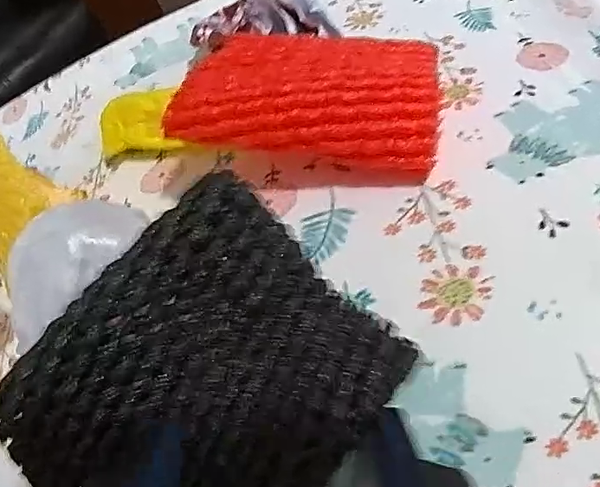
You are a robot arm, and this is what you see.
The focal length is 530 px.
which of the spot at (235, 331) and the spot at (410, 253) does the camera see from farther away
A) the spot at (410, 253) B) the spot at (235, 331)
A)
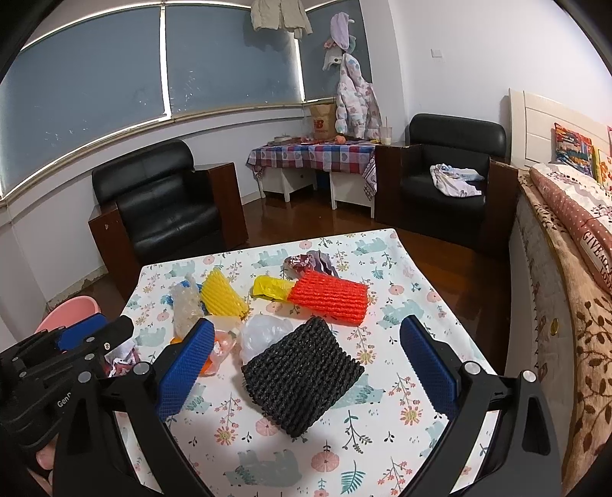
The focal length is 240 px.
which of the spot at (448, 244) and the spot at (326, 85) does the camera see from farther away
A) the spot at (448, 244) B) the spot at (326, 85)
B)
